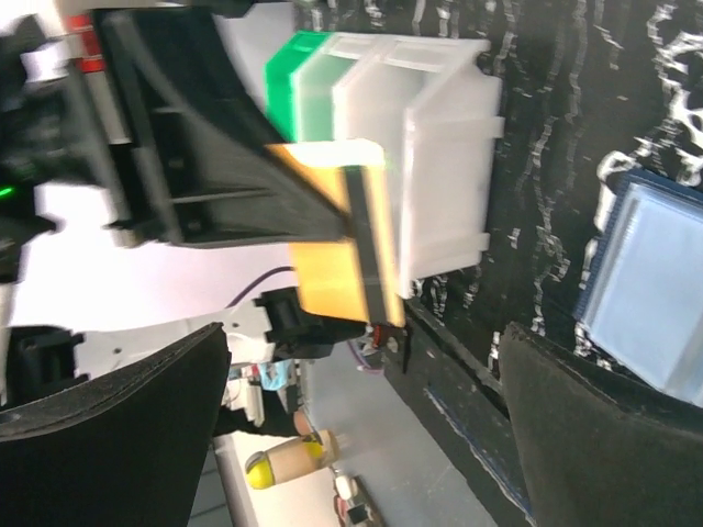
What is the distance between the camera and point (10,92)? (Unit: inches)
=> 9.0 inches.
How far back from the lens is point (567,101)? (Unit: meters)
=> 0.285 meters.
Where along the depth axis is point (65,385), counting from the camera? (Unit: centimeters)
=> 46.0 centimeters.
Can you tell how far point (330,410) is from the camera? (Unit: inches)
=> 37.1 inches.
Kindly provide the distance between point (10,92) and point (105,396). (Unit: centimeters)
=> 21.2 centimeters.
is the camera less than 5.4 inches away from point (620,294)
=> No.
